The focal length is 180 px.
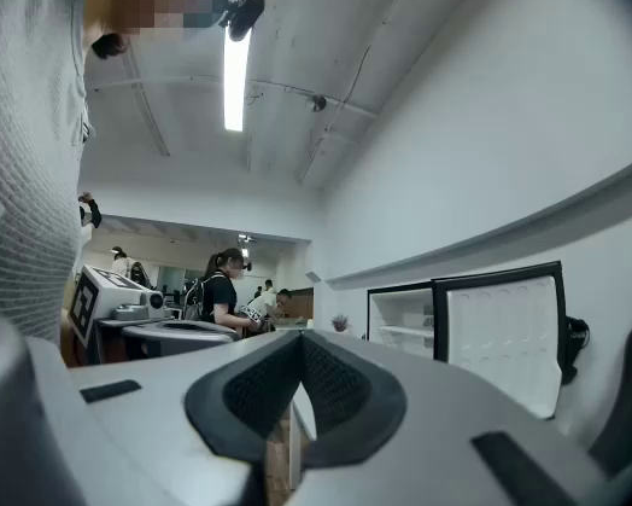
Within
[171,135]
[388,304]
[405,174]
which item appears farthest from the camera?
[171,135]

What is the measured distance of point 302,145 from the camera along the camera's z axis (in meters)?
2.453

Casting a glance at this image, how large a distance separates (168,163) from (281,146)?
6.585 ft

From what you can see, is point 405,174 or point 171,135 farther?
point 171,135

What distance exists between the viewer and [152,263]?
13.525 feet

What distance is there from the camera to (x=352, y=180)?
91.26 inches

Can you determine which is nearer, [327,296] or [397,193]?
[397,193]

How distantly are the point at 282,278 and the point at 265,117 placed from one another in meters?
3.927

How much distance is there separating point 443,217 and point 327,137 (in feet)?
5.596

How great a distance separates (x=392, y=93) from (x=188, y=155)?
3221 millimetres

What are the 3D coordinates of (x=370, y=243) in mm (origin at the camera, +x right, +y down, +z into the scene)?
(572, -98, 1870)

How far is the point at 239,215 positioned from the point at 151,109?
206.7 centimetres

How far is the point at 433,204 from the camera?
1.170 m

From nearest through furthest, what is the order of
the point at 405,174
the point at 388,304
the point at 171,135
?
the point at 388,304 < the point at 405,174 < the point at 171,135

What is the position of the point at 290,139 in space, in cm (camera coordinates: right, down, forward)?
(-35.1, -163.0, 232.9)

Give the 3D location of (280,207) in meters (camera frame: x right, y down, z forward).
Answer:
(-0.592, -0.770, 2.956)

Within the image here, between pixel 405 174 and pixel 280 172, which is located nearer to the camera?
pixel 405 174

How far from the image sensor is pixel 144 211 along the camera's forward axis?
2.085m

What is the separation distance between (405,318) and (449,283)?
0.483 metres

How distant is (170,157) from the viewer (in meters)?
2.362

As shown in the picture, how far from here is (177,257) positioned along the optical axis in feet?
14.214

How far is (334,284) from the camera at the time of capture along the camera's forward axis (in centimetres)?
275.6

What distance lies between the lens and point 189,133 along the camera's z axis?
204.4cm
